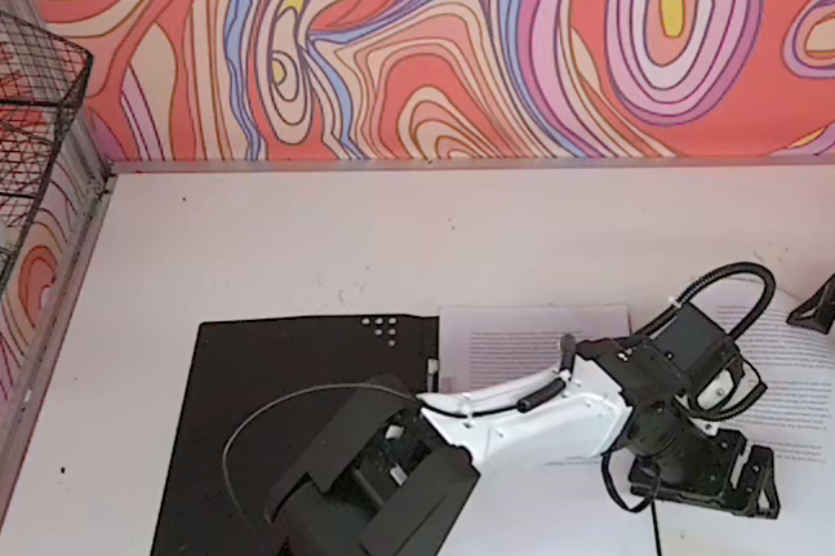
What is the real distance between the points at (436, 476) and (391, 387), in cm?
6.7
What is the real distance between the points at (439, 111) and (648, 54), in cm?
27.4
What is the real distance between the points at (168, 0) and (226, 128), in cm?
19.1
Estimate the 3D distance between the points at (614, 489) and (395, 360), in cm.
34.2
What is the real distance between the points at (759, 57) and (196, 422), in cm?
78.5
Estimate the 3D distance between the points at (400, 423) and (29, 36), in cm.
54.2
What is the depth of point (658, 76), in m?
1.184
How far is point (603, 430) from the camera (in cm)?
68.3
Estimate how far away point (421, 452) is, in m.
0.578
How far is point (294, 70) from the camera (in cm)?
116.3
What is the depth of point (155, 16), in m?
1.103
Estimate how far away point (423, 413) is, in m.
0.576
